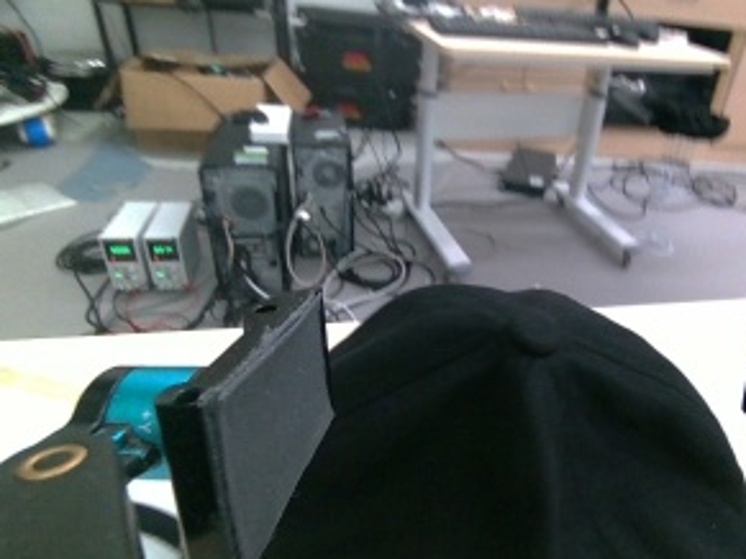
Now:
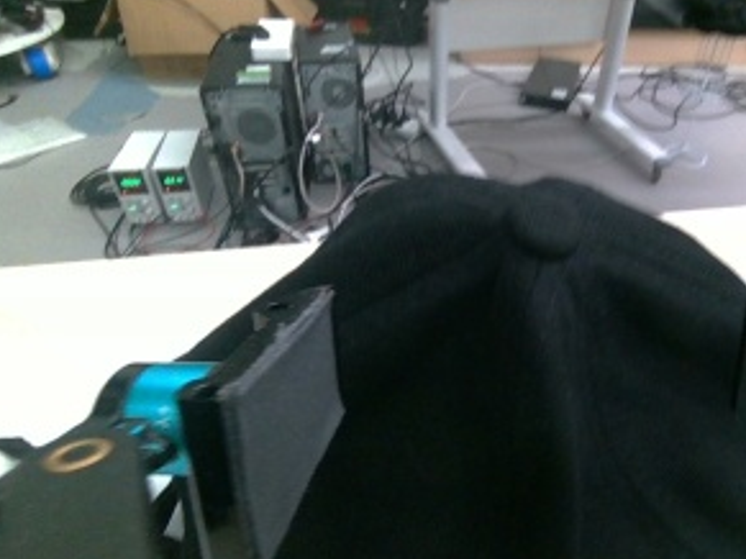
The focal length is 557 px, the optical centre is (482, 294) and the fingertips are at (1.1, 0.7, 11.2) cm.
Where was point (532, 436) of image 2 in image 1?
[524, 481]
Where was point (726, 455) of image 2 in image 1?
[668, 506]
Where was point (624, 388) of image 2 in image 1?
[590, 451]
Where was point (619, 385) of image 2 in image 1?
[588, 449]
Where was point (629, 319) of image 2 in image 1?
[595, 399]
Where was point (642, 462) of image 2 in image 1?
[602, 509]
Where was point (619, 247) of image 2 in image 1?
[586, 348]
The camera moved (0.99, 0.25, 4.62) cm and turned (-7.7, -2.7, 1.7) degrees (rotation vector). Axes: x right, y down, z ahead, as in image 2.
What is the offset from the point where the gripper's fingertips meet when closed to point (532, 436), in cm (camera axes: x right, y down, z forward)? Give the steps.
Match in image 1: (524, 481)
Lens distortion: small
Corrected for the turn = (524, 481) rotated by (7.7, 2.7, -1.7) degrees = (553, 400)
Shift in y = 400 - 436 = -36 px
Pixels from centre = 400 - 294 = 106 px
Depth = (focal length * move down - pixels from centre * move ahead) / shift = (557 * 0.25 - 106 * 4.62) / (-36) = (139.25 - 489.72) / (-36) = -350.47 / (-36) = 9.7 cm
Right of the camera = (x - centre x) * depth / focal length = (532 - 482) * 9.7 / 557 = 0.9 cm
Down from the camera = (y - centre y) * depth / focal length = (436 - 294) * 9.7 / 557 = 2.5 cm
From the fingertips = (right, down, depth) - fingertips = (0.9, 2.5, 9.7) - (1.1, 0.7, 11.2) = (-0.2, 1.8, -1.5) cm
Would closing now pinch that exact spot? maybe
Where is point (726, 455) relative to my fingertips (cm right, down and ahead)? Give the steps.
Match in image 1: (668, 506)
Lens distortion: small
Corrected for the turn = (668, 506) rotated by (7.7, 2.7, -1.7) degrees = (695, 421)
Shift in y = 421 - 455 = -34 px
Pixels from centre = 421 - 294 = 127 px
Depth = (focal length * move down - pixels from centre * move ahead) / shift = (557 * 0.25 - 127 * 4.62) / (-34) = (139.25 - 586.74) / (-34) = -447.49 / (-34) = 13.2 cm
Right of the camera = (x - centre x) * depth / focal length = (726 - 482) * 13.2 / 557 = 5.8 cm
Down from the camera = (y - centre y) * depth / focal length = (455 - 294) * 13.2 / 557 = 3.8 cm
From the fingertips = (right, down, depth) - fingertips = (5.8, 3.8, 13.2) - (1.1, 0.7, 11.2) = (4.7, 3.1, 2.0) cm
Would closing now pinch that exact spot? no
